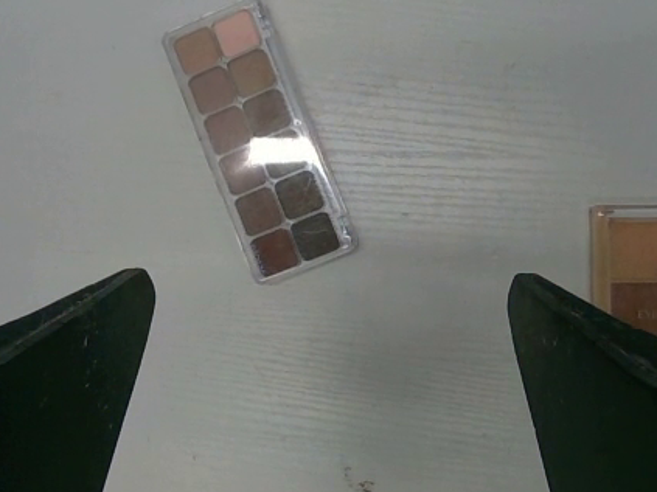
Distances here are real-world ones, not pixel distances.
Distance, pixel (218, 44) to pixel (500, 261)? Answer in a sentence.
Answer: It comes to 16.9 centimetres.
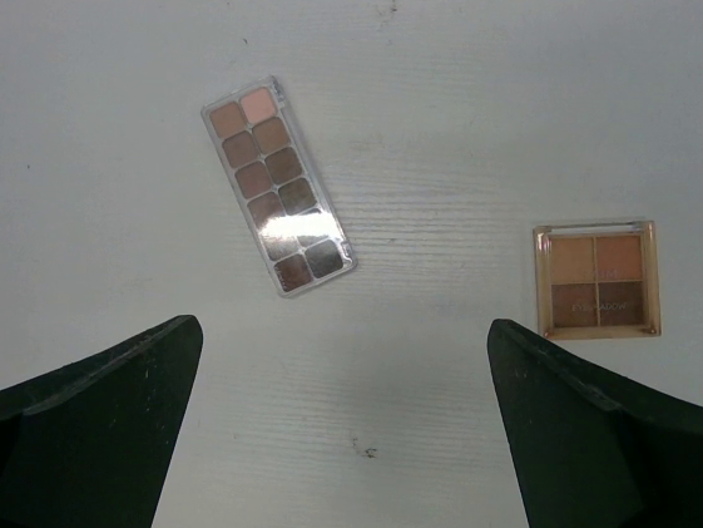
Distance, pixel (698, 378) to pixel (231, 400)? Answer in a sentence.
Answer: It comes to 27.9 centimetres.
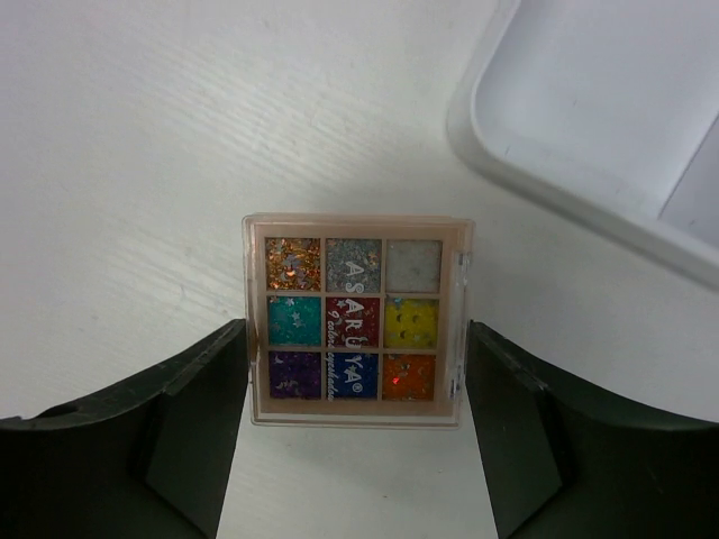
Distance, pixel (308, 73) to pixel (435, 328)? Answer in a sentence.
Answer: It comes to 12.2 centimetres.
